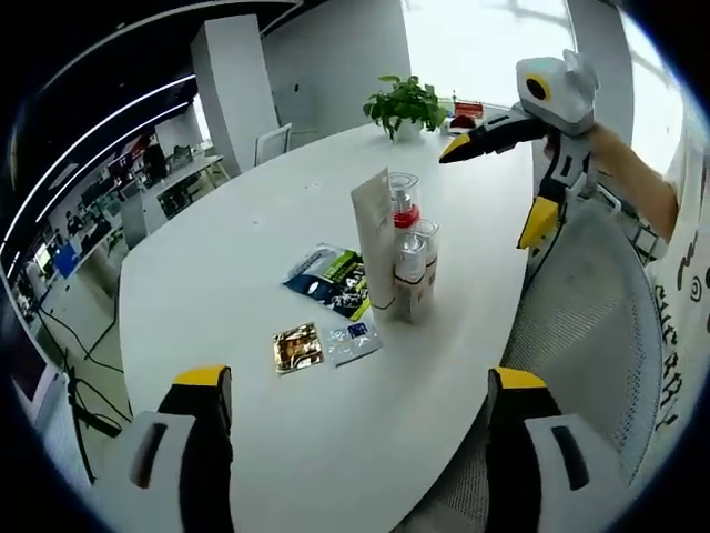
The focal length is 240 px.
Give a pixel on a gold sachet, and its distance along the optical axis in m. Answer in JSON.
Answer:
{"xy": [297, 348], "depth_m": 0.285}

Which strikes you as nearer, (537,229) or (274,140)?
(537,229)

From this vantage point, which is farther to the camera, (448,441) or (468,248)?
(468,248)

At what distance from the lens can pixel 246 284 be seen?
0.390 metres

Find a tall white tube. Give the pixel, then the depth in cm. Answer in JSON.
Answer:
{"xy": [377, 239], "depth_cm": 21.1}

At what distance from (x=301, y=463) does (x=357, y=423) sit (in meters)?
0.079

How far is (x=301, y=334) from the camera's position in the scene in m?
0.301

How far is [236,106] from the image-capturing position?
1.986 metres

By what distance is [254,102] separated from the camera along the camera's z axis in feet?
7.077

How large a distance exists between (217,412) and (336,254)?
35.6 centimetres

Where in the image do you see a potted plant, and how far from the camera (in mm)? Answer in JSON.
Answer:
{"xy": [405, 106], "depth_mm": 828}

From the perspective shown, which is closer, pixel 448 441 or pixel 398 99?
pixel 448 441

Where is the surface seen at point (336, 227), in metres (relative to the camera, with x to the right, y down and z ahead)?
(-0.050, -0.081, 0.485)

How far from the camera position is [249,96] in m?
2.044

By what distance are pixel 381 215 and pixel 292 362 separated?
20.7 centimetres

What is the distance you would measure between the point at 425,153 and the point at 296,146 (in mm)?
3132

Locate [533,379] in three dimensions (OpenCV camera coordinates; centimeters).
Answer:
(7.5, 4.9, 7.2)

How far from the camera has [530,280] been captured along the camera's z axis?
319 mm

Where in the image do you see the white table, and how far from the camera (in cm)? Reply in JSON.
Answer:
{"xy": [222, 289], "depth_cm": 39.0}

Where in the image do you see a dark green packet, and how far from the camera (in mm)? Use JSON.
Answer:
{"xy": [331, 278], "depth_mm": 368}

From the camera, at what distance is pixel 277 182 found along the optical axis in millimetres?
774

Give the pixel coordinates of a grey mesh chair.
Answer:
(588, 322)

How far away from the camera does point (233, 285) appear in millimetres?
392
